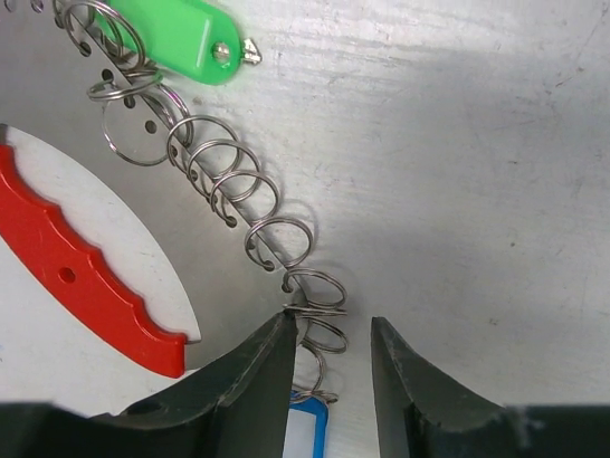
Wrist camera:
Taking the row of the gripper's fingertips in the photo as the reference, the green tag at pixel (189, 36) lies above it.
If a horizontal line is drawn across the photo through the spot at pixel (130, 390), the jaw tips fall above it.
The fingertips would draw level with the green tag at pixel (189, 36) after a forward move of 56 millimetres.
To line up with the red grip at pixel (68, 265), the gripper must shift left.
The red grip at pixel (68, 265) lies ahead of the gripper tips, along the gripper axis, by 27 millimetres.
